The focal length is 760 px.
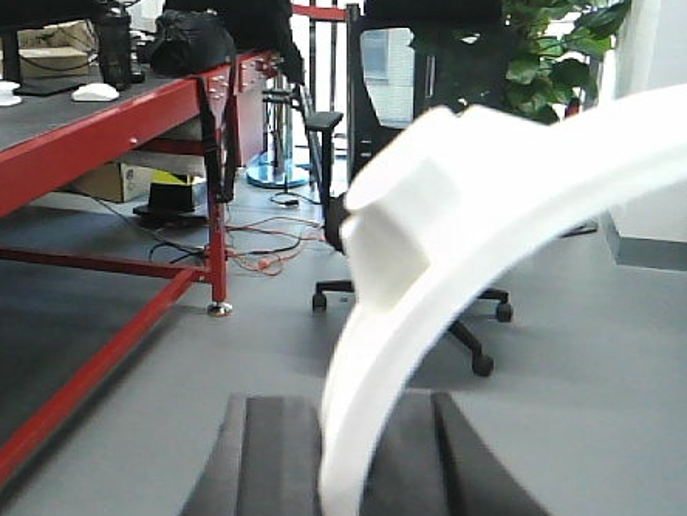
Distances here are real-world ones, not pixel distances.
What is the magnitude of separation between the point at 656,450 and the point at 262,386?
1039 millimetres

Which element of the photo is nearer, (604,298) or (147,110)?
(147,110)

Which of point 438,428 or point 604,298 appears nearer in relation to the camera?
point 438,428

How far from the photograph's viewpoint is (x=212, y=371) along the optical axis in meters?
2.23

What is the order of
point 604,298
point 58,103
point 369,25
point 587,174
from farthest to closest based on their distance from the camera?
point 604,298
point 369,25
point 58,103
point 587,174

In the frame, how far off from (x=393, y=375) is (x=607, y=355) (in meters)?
2.46

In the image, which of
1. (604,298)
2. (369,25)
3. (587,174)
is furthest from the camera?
(604,298)

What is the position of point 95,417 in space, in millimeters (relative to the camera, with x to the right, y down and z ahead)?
(-646, 415, 1998)

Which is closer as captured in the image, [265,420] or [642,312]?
[265,420]

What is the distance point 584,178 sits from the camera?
0.08 m

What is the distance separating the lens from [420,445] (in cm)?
9.2

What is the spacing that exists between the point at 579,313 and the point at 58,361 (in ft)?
5.58

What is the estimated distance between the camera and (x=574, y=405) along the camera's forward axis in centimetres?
212.4

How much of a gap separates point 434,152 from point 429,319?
0.02 m

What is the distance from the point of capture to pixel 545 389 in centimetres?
219.7

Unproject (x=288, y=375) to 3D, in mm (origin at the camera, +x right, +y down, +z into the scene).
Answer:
(-160, 341, 2216)

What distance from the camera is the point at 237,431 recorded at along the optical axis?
9.5cm

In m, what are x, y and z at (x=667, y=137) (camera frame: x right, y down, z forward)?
(0.033, -0.012, 0.078)

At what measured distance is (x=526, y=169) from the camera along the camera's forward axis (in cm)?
8.2

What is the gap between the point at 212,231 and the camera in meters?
2.51

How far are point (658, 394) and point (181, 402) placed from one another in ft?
4.36

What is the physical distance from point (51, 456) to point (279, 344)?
2.529ft

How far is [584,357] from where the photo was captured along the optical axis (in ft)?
7.80
